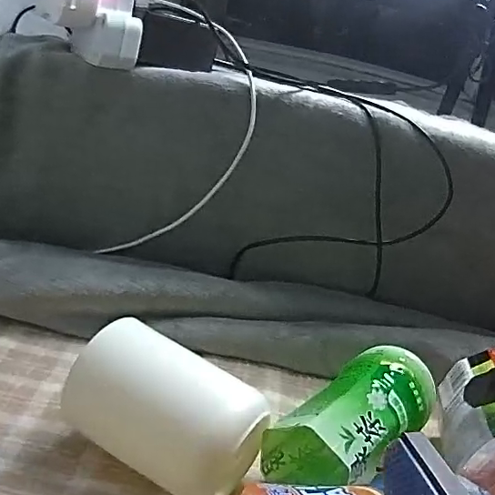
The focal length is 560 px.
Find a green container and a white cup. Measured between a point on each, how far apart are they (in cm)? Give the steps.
Green container: pixel (336, 438), depth ≈ 27.0 cm
White cup: pixel (189, 426), depth ≈ 26.3 cm
Offset in the image plane ≈ 7.5 cm
Depth offset = 27.0 − 26.3 = 0.7 cm
Distance = √(offset in the image plane² + depth offset²) = √(7.5² + 0.7²) = 7.5 cm
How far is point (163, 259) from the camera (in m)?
0.45
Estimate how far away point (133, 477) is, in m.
0.30
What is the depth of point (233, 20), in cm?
109.6
